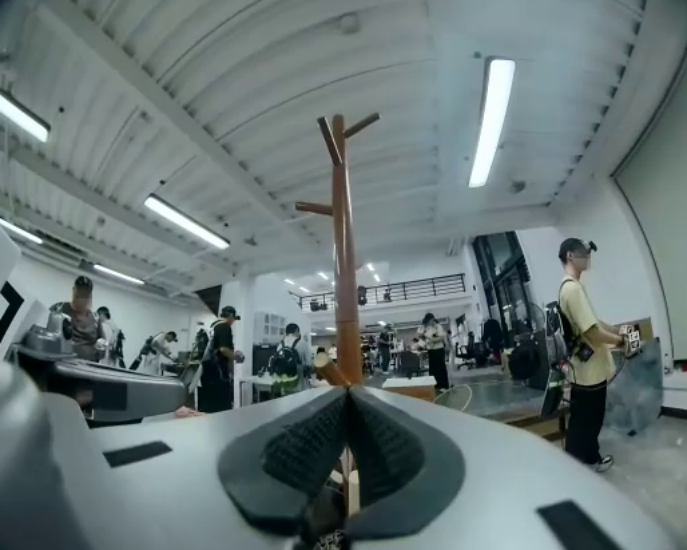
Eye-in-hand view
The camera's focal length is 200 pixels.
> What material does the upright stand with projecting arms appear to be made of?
The upright stand appears to be made of wood.
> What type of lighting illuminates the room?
The room is illuminated by bright, elongated light fixtures mounted on the ceiling.
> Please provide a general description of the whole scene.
The photo shows a spacious indoor workspace with white walls and a white ceiling, viewed through a wide-angle lens from behind a dark-tipped gripper. A brown upright stand with several projecting arms rises directly ahead. Several people, some wearing caps and backpacks, are standing around the room, and a railed upper level is visible in the background.
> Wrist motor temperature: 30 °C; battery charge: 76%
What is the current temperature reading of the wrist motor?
The wrist motor temperature reading is 30 °C.
> What's the depth of the surface at [455, 129] in this frame, in m? Just the number.
1.63
> Would you say the surface at [491, 153] or the point near [344, 250] is farther from the camera?
surface at [491, 153]
